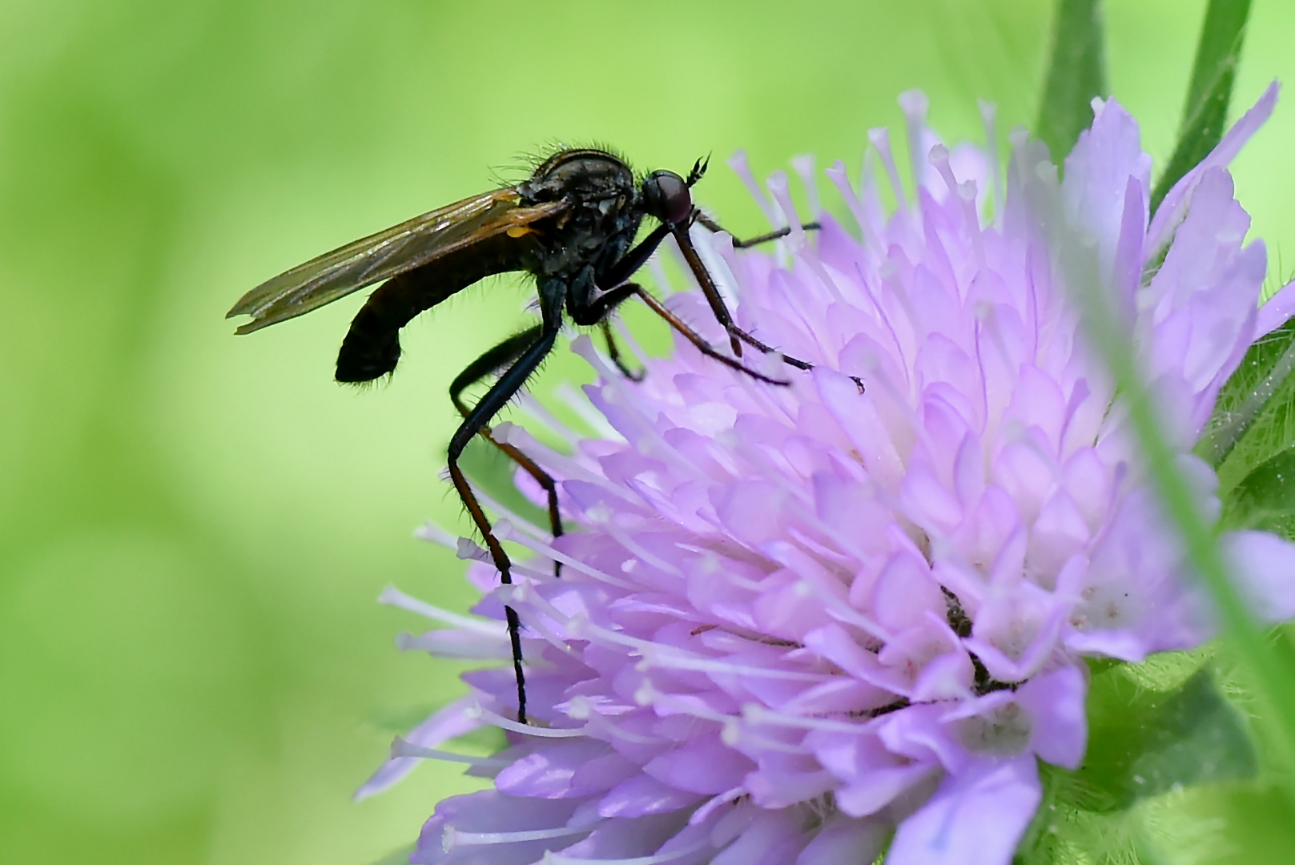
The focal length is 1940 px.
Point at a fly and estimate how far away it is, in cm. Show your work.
Location: (512, 237)
Edge pixels: (237, 331), (818, 227)
Span in the image = sqrt((818 - 237)^2 + (331 - 227)^2) = 590 px
Physical span: about 1.5 cm
Depth = focal length * physical span / span in the image = 1940 * 1.5 / 590 = 4.9 cm
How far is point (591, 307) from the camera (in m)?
0.05
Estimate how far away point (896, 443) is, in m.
0.04
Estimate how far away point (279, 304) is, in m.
0.05
